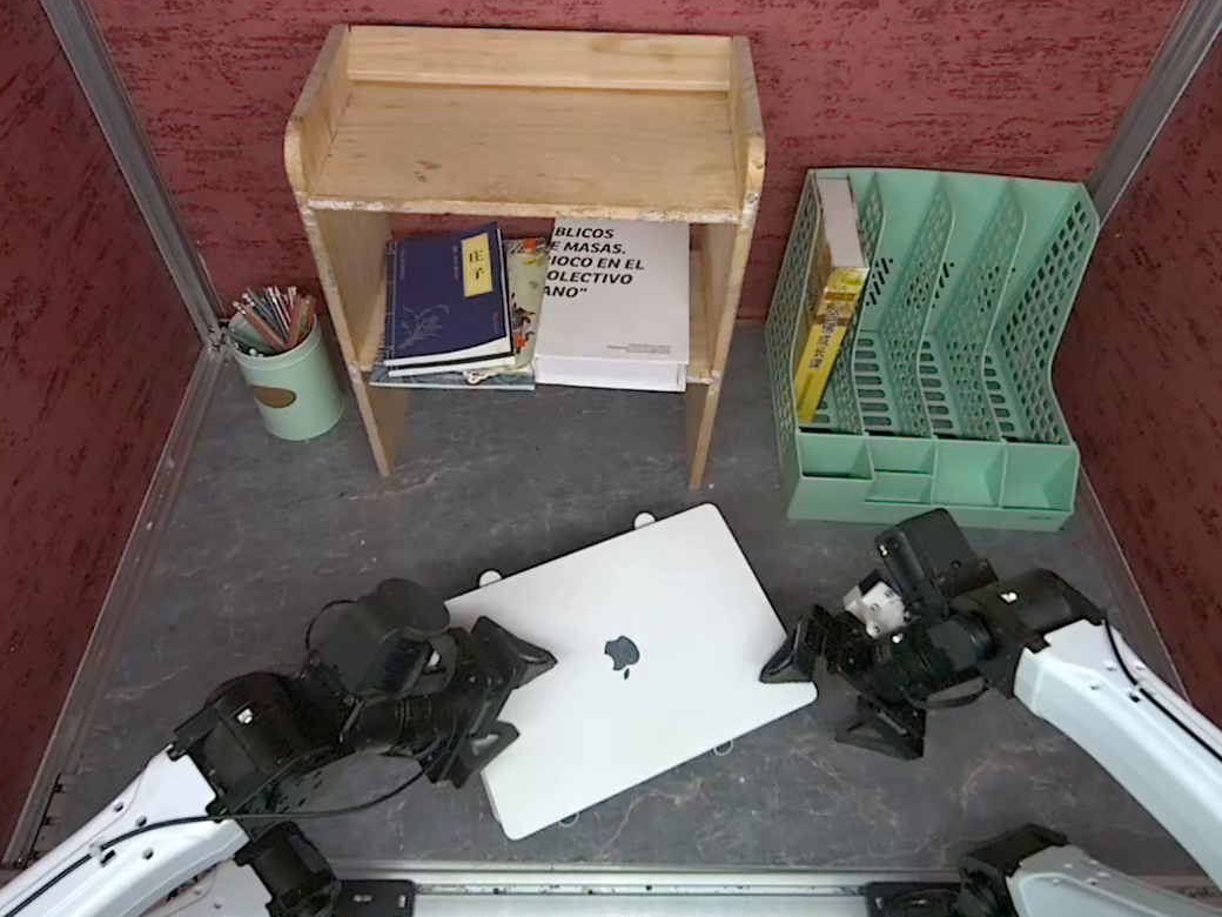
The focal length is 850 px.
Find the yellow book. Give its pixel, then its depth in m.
(814, 377), 1.048 m
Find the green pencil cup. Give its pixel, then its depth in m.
(307, 405), 1.066 m
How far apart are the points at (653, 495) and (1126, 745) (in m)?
0.610
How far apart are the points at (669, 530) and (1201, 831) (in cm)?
47.9
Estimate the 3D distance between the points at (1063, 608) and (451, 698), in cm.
43.3
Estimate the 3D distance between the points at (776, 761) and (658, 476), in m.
0.357
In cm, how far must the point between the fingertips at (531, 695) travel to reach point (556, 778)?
7.5
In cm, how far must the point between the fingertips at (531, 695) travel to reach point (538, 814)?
9.7
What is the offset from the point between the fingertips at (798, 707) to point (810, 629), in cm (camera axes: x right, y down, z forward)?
-0.4, -8.6, -5.5
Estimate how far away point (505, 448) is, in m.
1.098
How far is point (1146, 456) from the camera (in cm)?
101.3
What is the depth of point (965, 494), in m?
1.008
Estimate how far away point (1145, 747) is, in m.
0.488
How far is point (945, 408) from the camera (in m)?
1.136
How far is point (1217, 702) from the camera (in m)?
0.909
